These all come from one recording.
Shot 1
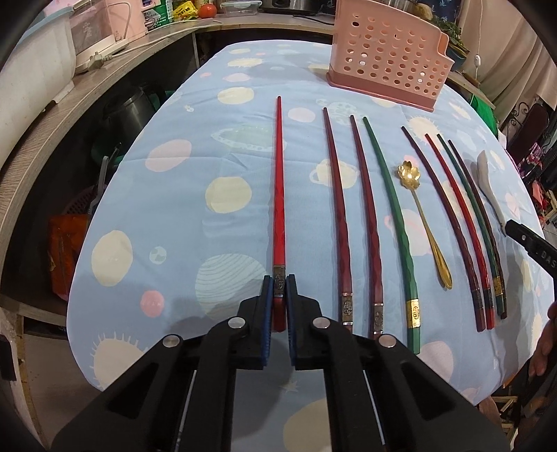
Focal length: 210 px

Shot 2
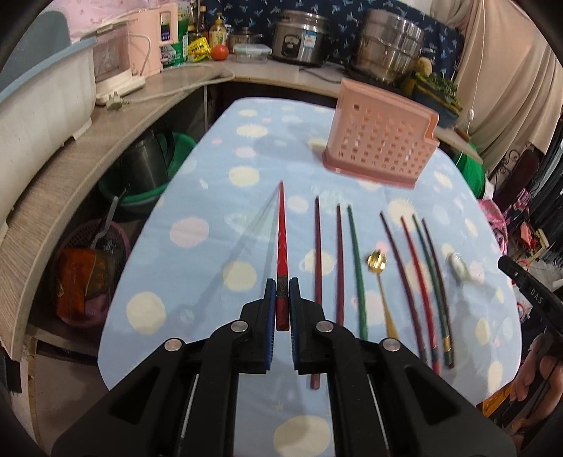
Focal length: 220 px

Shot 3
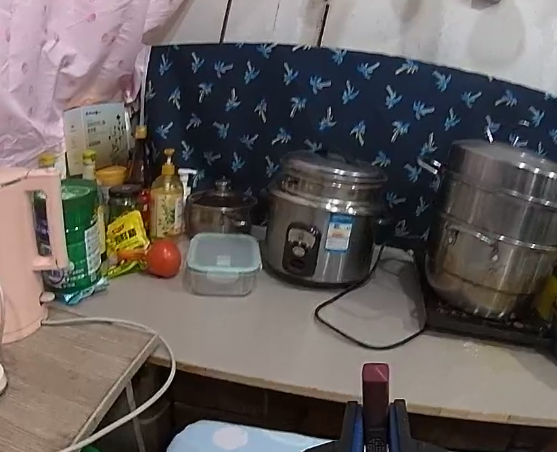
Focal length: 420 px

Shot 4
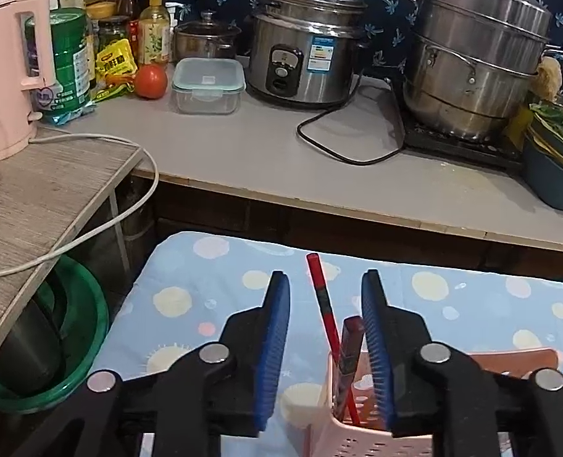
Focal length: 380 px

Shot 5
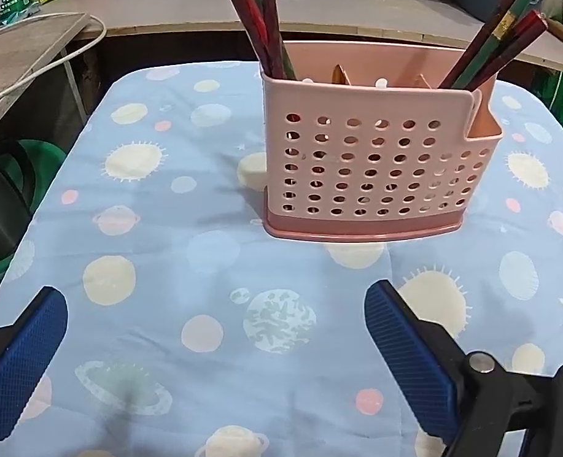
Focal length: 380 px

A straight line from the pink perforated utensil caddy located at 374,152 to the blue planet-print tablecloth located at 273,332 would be 6in long.
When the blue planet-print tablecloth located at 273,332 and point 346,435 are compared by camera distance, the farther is the blue planet-print tablecloth located at 273,332.
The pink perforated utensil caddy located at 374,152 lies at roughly 10in from the camera.
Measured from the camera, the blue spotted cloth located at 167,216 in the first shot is 6in away.
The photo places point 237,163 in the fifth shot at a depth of 15in.
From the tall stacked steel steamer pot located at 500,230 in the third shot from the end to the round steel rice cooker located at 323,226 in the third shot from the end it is 13in.
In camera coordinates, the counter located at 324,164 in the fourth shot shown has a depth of 25in.
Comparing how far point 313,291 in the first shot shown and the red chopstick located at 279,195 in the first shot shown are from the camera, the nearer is point 313,291 in the first shot shown.
